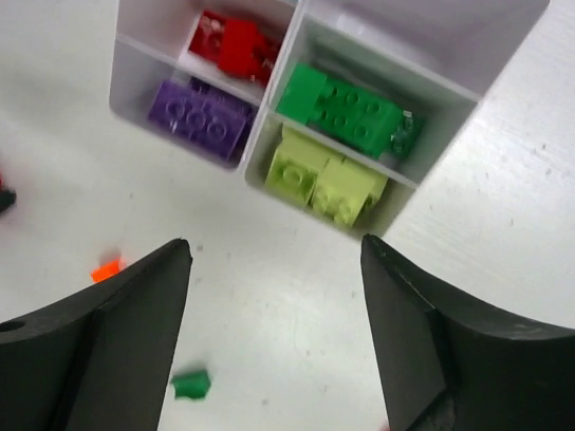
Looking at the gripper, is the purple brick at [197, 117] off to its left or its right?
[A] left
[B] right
[A]
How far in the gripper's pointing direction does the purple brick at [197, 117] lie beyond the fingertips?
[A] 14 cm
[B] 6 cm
[A]
